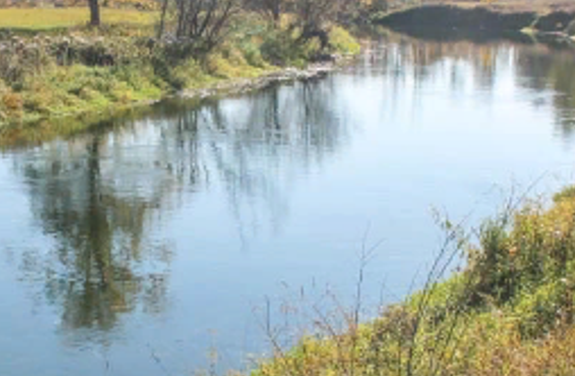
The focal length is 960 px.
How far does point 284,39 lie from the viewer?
4291 centimetres

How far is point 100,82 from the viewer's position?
1150 inches

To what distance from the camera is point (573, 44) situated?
174ft

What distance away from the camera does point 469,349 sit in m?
7.58

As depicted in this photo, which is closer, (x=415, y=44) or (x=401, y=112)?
(x=401, y=112)

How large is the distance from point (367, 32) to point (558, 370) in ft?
201

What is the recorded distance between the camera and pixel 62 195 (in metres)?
16.5

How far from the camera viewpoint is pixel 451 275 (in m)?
11.5

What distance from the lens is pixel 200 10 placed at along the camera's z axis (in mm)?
36181

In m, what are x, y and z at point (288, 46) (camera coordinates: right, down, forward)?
(-0.02, -6.21, 42.58)

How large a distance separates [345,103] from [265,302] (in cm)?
1965

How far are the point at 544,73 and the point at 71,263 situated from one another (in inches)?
1171

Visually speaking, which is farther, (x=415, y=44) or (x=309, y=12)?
(x=415, y=44)

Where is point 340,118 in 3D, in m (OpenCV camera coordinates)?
(1.39, -1.89, 26.74)

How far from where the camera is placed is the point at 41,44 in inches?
1196

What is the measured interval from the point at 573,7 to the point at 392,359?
57.7 m

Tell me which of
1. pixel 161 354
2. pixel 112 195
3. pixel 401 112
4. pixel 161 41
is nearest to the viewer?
pixel 161 354

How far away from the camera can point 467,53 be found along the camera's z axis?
5011cm

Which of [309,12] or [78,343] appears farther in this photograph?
[309,12]

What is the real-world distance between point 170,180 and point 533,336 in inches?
411

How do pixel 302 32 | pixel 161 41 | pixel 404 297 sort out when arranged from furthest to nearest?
pixel 302 32 > pixel 161 41 > pixel 404 297

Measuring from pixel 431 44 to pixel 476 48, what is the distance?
4545 millimetres

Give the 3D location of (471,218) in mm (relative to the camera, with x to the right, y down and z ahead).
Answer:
(2705, 459, 14925)
